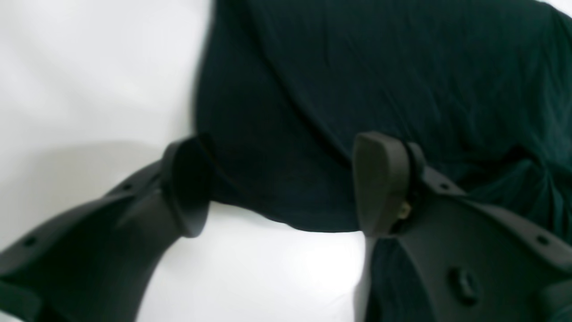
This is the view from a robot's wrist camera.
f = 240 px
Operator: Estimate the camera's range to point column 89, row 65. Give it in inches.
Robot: 5.1 in
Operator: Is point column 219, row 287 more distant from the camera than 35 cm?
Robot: no
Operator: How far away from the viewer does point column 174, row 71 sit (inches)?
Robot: 5.6 in
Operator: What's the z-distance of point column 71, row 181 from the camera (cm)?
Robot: 12.5 cm
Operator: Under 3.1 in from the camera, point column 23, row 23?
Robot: no
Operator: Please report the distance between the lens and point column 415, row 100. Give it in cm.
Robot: 17.9 cm
